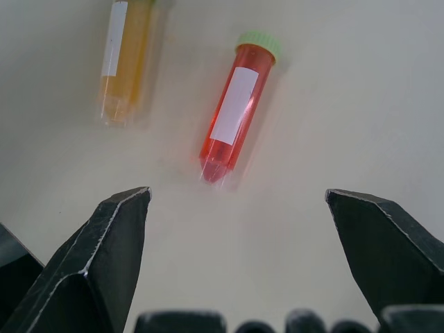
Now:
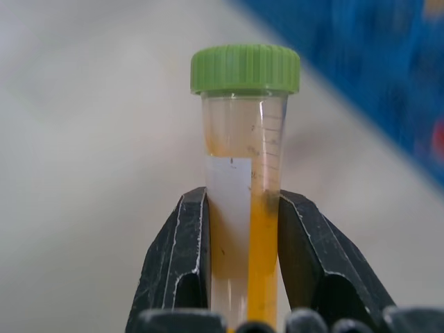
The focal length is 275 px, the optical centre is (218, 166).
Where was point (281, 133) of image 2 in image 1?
moved
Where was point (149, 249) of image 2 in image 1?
on the gripper
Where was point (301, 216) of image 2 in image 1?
on the gripper
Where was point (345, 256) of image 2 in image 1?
on the gripper
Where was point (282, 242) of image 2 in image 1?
on the gripper
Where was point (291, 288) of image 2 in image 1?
on the gripper
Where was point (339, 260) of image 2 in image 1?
on the gripper
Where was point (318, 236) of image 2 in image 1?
on the gripper
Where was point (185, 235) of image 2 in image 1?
on the gripper
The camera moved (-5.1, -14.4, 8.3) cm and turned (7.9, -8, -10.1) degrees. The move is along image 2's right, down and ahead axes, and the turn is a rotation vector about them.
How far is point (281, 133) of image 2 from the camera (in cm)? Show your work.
Match in image 1: it moved, so can't triangulate
Estimated depth ~ 8.2 cm
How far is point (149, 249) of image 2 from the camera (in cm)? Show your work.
Match in image 1: it moves with the camera, so can't triangulate
Estimated depth ~ 6.5 cm
